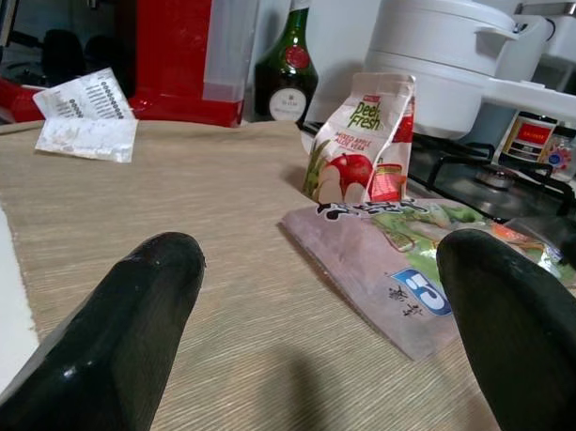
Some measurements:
depth from camera for the woven mat at (221, 274)
(in centimeters) Format: JSON
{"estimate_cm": 20.0}
How far from the camera would you say the surface at (148, 381) is in centimeters? Format: JSON
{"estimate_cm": 7.0}
Is the surface at (91, 237) further away from the camera than the surface at (247, 424)? Format: JSON
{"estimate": true}
